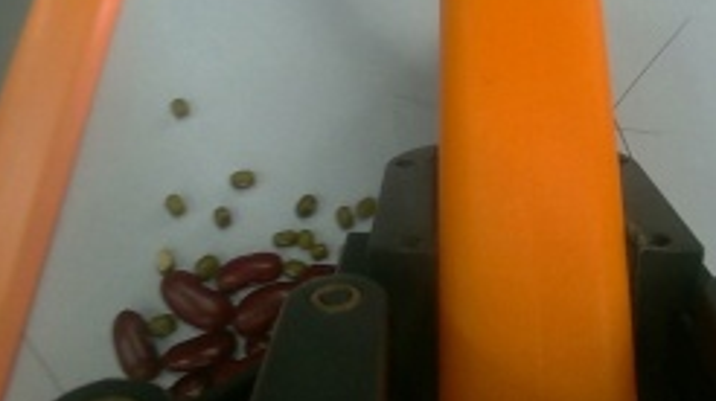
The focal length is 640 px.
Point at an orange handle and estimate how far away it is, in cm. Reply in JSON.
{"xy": [534, 300], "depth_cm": 7.3}
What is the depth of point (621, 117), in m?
0.15
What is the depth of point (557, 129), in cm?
7.9
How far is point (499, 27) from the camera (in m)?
0.08
